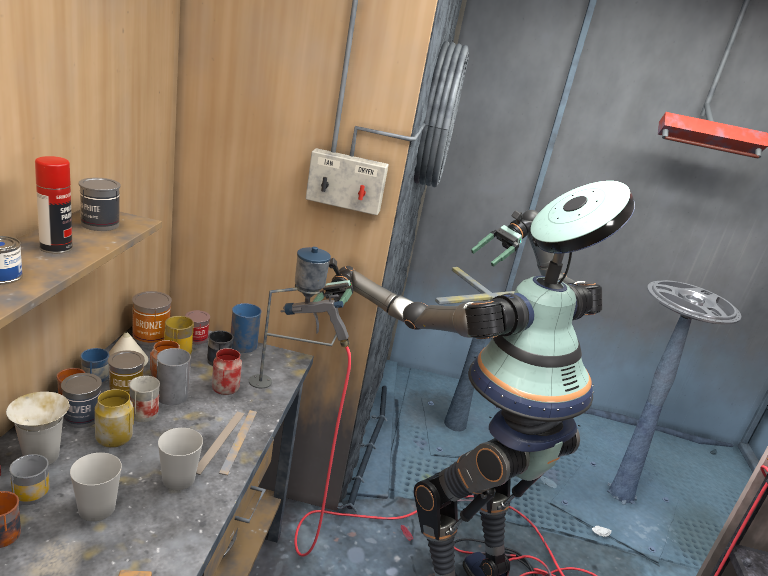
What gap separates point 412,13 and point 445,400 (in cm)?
216.7

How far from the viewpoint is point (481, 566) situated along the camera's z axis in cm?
232.0

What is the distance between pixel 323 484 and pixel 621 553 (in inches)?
51.22

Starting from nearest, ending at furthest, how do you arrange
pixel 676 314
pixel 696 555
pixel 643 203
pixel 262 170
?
pixel 262 170
pixel 696 555
pixel 643 203
pixel 676 314

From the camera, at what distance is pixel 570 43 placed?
9.346 ft

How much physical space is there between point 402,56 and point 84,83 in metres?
0.864

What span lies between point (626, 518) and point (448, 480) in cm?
125.9

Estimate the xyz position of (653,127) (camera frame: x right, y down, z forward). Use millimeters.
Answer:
(1276, -760, 2933)

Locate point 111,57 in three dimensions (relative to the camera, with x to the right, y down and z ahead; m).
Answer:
(-0.695, -0.588, 1.580)

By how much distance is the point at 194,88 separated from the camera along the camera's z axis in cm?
195.7

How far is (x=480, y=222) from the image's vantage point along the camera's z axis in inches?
127.82

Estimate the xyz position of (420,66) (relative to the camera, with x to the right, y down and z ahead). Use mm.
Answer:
(108, -652, 1824)

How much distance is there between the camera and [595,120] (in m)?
2.961

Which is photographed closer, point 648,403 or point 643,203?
point 648,403

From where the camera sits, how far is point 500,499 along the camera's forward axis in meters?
2.261

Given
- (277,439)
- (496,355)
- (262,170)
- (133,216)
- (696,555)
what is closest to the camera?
(133,216)

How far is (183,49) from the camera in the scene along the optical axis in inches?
75.37

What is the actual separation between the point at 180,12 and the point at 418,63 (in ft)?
2.424

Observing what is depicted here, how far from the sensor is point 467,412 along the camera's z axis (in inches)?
123.83

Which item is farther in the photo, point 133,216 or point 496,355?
point 496,355

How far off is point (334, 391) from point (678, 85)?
6.867 feet

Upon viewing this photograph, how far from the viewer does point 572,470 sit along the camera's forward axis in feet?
10.039

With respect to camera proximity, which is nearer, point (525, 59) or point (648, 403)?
point (648, 403)
